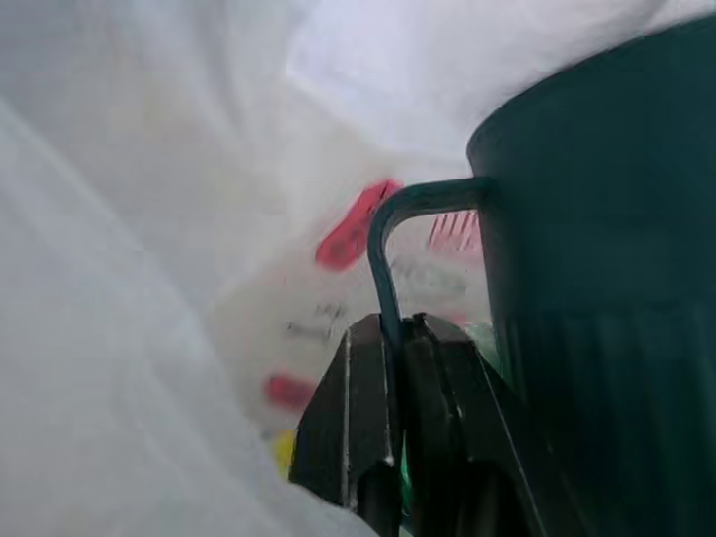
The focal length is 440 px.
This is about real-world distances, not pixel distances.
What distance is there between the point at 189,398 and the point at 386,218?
13.1 centimetres

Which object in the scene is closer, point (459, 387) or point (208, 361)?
point (459, 387)

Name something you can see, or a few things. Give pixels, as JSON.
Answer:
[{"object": "dark green mug", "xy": [593, 225]}]

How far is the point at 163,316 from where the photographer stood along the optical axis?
20.4 cm

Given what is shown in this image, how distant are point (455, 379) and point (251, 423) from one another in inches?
4.94

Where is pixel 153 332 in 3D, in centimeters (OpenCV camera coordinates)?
(-8.8, 2.9, 19.8)

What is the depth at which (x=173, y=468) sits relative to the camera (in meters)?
0.161

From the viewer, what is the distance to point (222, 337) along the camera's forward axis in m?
0.198

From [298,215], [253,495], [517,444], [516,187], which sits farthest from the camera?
[298,215]

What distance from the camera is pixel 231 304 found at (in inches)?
8.25

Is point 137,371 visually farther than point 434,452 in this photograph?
Yes

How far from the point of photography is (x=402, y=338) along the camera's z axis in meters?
0.079

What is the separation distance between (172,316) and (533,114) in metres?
0.176

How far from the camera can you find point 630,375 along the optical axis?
0.070 metres

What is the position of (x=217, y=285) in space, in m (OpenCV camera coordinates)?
(-0.065, 0.009, 0.216)

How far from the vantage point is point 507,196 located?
0.282 ft

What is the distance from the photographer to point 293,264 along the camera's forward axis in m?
0.227

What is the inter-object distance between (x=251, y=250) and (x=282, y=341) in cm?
5.8
